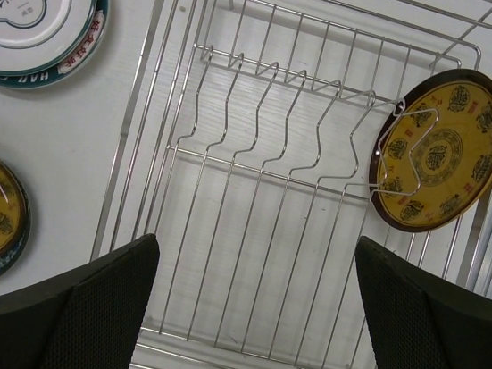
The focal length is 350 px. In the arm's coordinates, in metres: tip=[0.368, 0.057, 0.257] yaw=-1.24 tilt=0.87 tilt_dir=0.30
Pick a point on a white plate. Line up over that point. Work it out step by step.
White plate: pixel (35, 22)
Spot straight below the gripper: (257, 216)
Error right in the picture ≈ -0.233 m
Error up in the picture ≈ 0.200 m
Picture right, in the arm's axes = (cos(yaw), sin(yaw)) = (cos(-1.24), sin(-1.24)) = (0.325, -0.946)
Picture up, in the arm's axes = (-sin(yaw), cos(yaw)) = (0.946, 0.325)
Move = error right × picture right + error up × picture up = -0.233 × (0.325, -0.946) + 0.200 × (0.946, 0.325) = (0.113, 0.285) m
Target = tip + move = (0.368, 0.057) + (0.113, 0.285) = (0.481, 0.342) m
Distance to move = √(0.113² + 0.285²) = 0.307 m
Lined up to begin with (within 0.02 m)? 0.307 ≥ 0.02, so no
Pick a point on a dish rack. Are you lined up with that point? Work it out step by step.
Dish rack: pixel (269, 91)
Spot straight below the gripper: (257, 216)
Error right in the picture ≈ 0.012 m
Error up in the picture ≈ 0.139 m
Picture right, in the arm's axes = (cos(yaw), sin(yaw)) = (cos(-1.24), sin(-1.24)) = (0.325, -0.946)
Picture up, in the arm's axes = (-sin(yaw), cos(yaw)) = (0.946, 0.325)
Move = error right × picture right + error up × picture up = 0.012 × (0.325, -0.946) + 0.139 × (0.946, 0.325) = (0.135, 0.034) m
Target = tip + move = (0.368, 0.057) + (0.135, 0.034) = (0.503, 0.091) m
Distance to move = √(0.135² + 0.034²) = 0.139 m
Lined up (within 0.02 m)? 0.139 ≥ 0.02, so no
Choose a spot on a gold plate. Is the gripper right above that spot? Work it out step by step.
Gold plate: pixel (454, 150)
Spot straight below the gripper: (257, 216)
Error right in the picture ≈ 0.171 m
Error up in the picture ≈ 0.063 m
Picture right, in the arm's axes = (cos(yaw), sin(yaw)) = (cos(-1.24), sin(-1.24)) = (0.325, -0.946)
Picture up, in the arm's axes = (-sin(yaw), cos(yaw)) = (0.946, 0.325)
Move = error right × picture right + error up × picture up = 0.171 × (0.325, -0.946) + 0.063 × (0.946, 0.325) = (0.115, -0.141) m
Target = tip + move = (0.368, 0.057) + (0.115, -0.141) = (0.483, -0.084) m
Distance to move = √(0.115² + (-0.141)²) = 0.182 m
Lined up (within 0.02 m)? 0.182 ≥ 0.02, so no
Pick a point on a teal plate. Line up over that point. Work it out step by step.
Teal plate: pixel (80, 55)
Spot straight below the gripper: (257, 216)
Error right in the picture ≈ -0.184 m
Error up in the picture ≈ 0.166 m
Picture right, in the arm's axes = (cos(yaw), sin(yaw)) = (cos(-1.24), sin(-1.24)) = (0.325, -0.946)
Picture up, in the arm's axes = (-sin(yaw), cos(yaw)) = (0.946, 0.325)
Move = error right × picture right + error up × picture up = -0.184 × (0.325, -0.946) + 0.166 × (0.946, 0.325) = (0.097, 0.228) m
Target = tip + move = (0.368, 0.057) + (0.097, 0.228) = (0.465, 0.285) m
Distance to move = √(0.097² + 0.228²) = 0.248 m
Lined up to begin with (within 0.02 m)? 0.248 ≥ 0.02, so no
